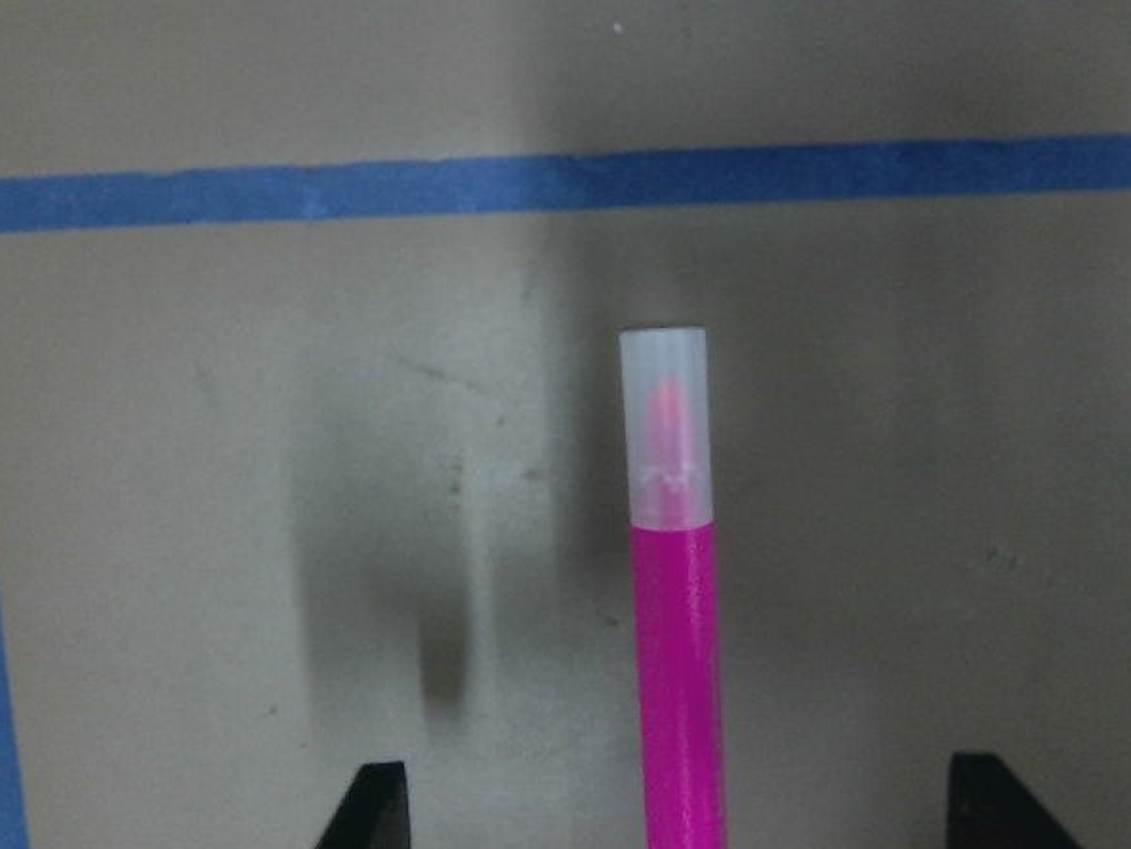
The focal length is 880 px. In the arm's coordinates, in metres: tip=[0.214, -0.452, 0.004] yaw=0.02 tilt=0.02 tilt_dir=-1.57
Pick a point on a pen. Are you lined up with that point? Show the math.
Pen: pixel (664, 357)
Going straight down, the gripper lands at: (669, 761)
Gap right in the image ≈ 0.000 m
Gap up in the image ≈ 0.076 m
Image right, in the arm's axes = (cos(yaw), sin(yaw)) = (cos(0.02), sin(0.02)) = (1.000, 0.020)
Image up, in the arm's axes = (-sin(yaw), cos(yaw)) = (-0.020, 1.000)
Move = gap right * image right + gap up * image up = 0.000 * (1.000, 0.020) + 0.076 * (-0.020, 1.000) = (-0.002, 0.076) m
Target = tip + move = (0.214, -0.452) + (-0.002, 0.076) = (0.212, -0.376) m
Length of the move = sqrt((-0.002)^2 + 0.076^2) = 0.076 m
Lined up (within 0.02 m)? 0.076 >= 0.02, so no
